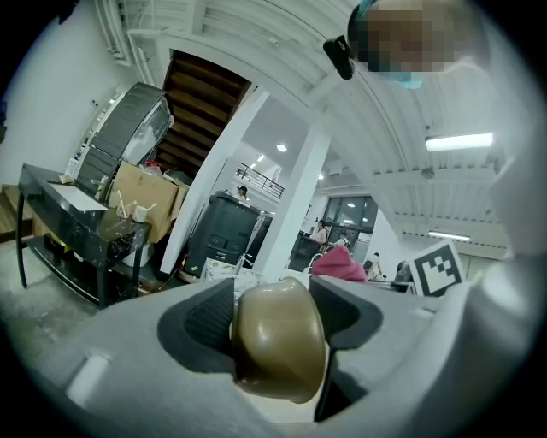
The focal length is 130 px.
distance camera the spot at pixel <376, 120>
Give it in m.
1.15 m
the depth at the spot at pixel <174, 144> in m?
1.86 m
Distance of the spot at pixel <379, 204> relative to the spot at pixel <208, 219> in m?
3.51 m
Which has more distance from the camera: the spot at pixel <279, 127> or the spot at pixel <248, 270>?
the spot at pixel <279, 127>
The spot at pixel <208, 219> vs the spot at pixel <379, 204>: is the first one farther from the camera? Reply YES or NO.
NO
Estimate depth: the spot at pixel <244, 143>. Give it in m.
5.48 m
how far is the spot at pixel <248, 270> from the spot at pixel <174, 144> in real life
Give it in m.
2.55 m
